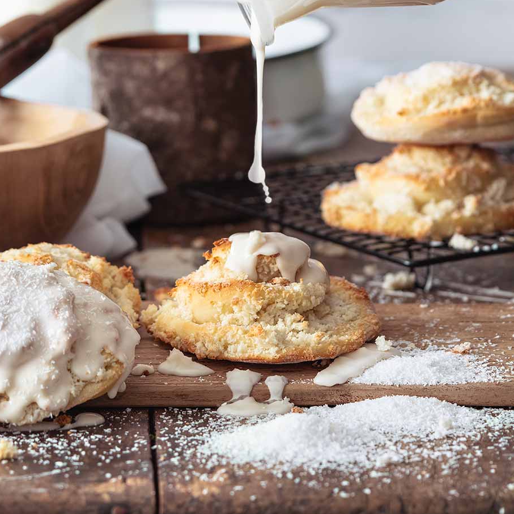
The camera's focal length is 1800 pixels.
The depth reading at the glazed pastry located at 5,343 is 0.76 metres.
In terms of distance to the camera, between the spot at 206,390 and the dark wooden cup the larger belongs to the dark wooden cup.
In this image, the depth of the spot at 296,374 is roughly 0.80 metres.
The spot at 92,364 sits 0.76 metres from the camera.
